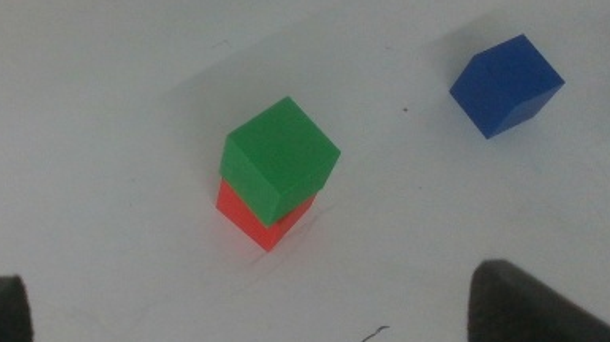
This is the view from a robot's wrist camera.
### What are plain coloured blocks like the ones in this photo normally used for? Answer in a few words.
Stacking and building

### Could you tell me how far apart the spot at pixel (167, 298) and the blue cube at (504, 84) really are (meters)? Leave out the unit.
0.287

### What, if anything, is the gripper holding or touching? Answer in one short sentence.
The gripper isn't holding or touching anything.

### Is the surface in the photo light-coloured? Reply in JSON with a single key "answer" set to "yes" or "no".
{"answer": "yes"}

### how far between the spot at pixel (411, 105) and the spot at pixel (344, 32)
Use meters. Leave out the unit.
0.087

